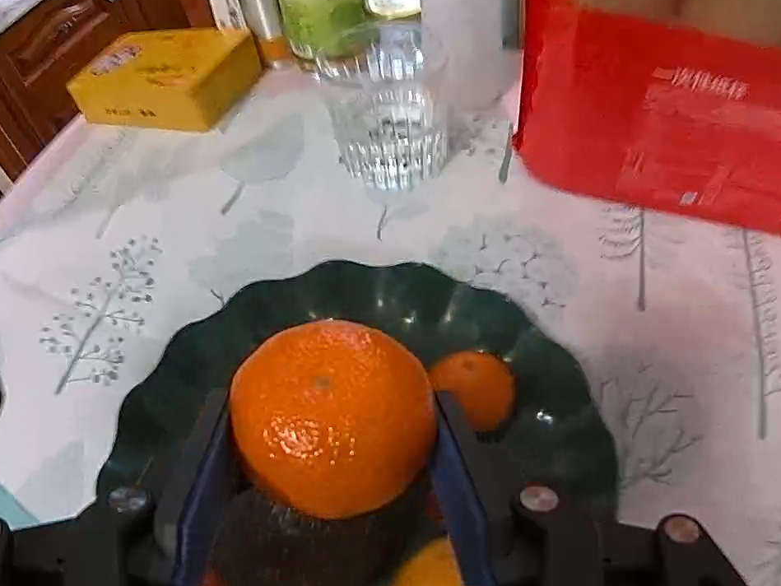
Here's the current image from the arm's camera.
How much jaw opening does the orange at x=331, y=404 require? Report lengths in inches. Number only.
1.7
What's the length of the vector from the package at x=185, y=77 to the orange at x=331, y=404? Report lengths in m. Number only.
0.374
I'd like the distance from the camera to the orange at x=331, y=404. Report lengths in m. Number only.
0.098
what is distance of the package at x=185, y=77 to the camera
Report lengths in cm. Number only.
39.4
